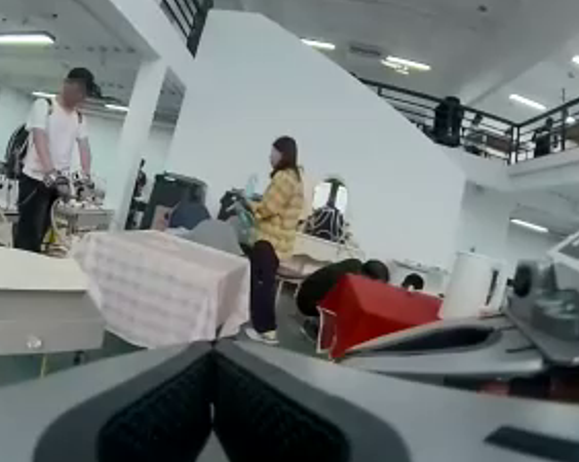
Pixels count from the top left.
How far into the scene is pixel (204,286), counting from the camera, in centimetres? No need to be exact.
Looks like 111cm.
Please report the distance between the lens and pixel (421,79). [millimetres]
8367mm from the camera.
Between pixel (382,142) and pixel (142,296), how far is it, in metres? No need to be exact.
Looks like 3.70m.
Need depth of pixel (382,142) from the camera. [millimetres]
4027mm from the camera.
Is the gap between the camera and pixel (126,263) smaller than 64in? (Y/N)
Y.
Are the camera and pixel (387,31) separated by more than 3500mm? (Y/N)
Y.
